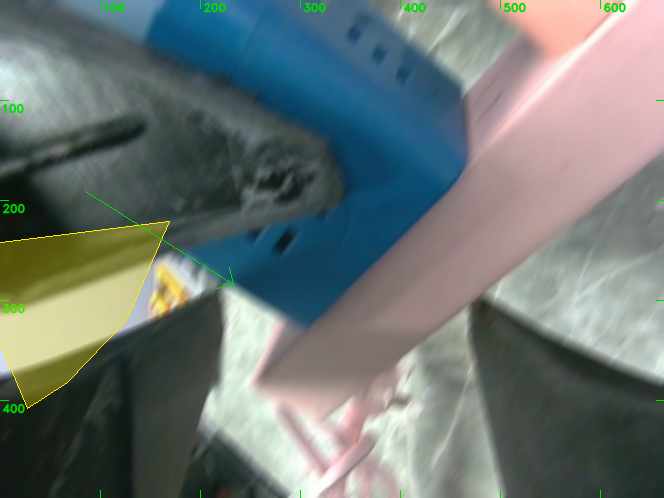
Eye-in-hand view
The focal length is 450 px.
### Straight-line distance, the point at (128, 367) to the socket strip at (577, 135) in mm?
97 mm.

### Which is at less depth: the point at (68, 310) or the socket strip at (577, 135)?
The socket strip at (577, 135).

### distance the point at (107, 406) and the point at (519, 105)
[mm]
93 mm.

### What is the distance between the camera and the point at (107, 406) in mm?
85 mm.

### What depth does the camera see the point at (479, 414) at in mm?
225 mm.

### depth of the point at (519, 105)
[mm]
78 mm.

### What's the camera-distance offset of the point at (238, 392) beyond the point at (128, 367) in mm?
393 mm.

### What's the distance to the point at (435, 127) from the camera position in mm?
85 mm.

